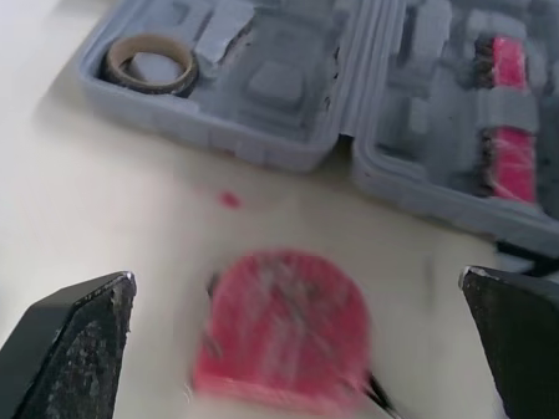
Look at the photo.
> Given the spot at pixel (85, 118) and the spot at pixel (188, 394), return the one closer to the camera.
the spot at pixel (188, 394)
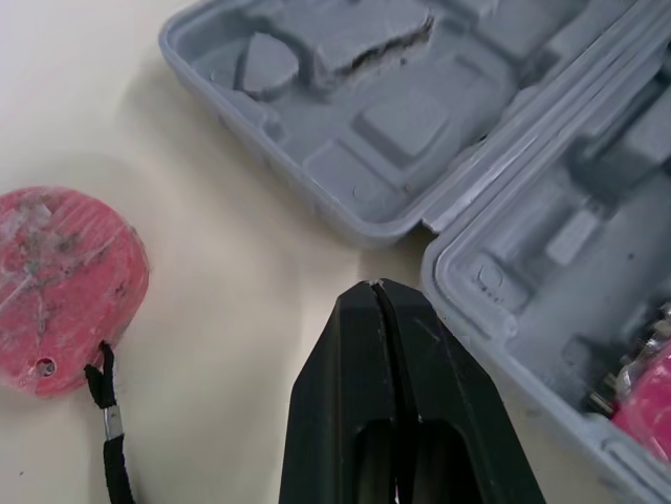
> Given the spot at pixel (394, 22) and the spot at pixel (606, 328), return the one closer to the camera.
the spot at pixel (606, 328)
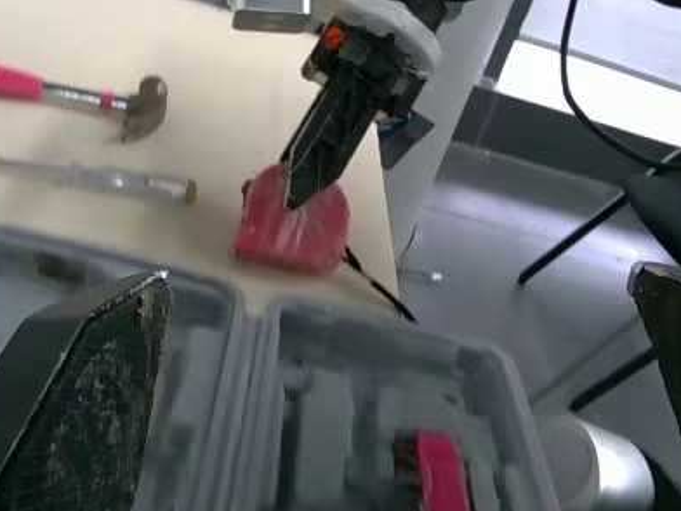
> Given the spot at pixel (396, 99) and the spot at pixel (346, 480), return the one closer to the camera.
the spot at pixel (346, 480)
